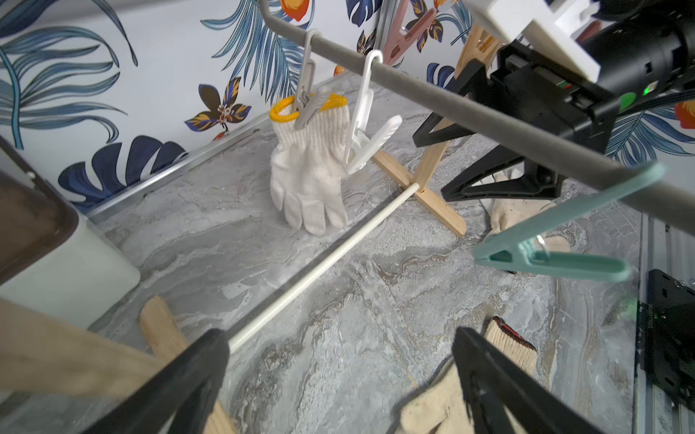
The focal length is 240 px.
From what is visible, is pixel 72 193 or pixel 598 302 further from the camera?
pixel 598 302

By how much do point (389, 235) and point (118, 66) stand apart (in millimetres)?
445

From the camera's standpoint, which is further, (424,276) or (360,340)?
(424,276)

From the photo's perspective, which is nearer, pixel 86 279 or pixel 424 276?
pixel 86 279

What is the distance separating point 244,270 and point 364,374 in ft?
0.68

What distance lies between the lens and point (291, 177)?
0.32 m

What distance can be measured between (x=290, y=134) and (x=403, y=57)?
0.63 metres

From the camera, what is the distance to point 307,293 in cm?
34.3

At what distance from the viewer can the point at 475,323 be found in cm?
34.9

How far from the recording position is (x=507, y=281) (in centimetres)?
39.0

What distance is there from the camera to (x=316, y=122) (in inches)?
10.43

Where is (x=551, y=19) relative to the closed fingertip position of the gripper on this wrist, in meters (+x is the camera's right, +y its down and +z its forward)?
(0.118, -0.149, 0.041)

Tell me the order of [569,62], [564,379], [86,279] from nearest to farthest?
[569,62], [86,279], [564,379]

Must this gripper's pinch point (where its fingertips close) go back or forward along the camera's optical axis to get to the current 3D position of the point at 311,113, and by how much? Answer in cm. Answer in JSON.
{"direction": "forward", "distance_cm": 15.1}

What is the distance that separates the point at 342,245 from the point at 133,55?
37.6cm

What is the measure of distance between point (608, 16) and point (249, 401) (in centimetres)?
42.0

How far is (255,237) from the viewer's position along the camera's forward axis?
378 millimetres

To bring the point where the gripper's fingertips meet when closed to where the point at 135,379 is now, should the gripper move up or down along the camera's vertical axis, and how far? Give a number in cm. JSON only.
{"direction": "down", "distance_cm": 5.1}

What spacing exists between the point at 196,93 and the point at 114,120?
0.12 meters

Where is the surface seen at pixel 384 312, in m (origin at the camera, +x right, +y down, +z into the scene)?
(0.060, 0.142, 0.342)

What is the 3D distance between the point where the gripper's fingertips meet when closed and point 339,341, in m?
0.25

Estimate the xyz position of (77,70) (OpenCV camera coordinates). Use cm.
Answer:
(-32.3, -15.3, 29.5)

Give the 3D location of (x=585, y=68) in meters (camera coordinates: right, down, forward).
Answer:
(0.150, -0.079, 0.150)

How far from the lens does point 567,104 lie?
0.15 meters

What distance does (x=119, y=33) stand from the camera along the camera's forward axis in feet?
1.00

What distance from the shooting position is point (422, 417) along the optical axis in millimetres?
279

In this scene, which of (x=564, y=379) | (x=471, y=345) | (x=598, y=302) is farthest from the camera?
(x=598, y=302)
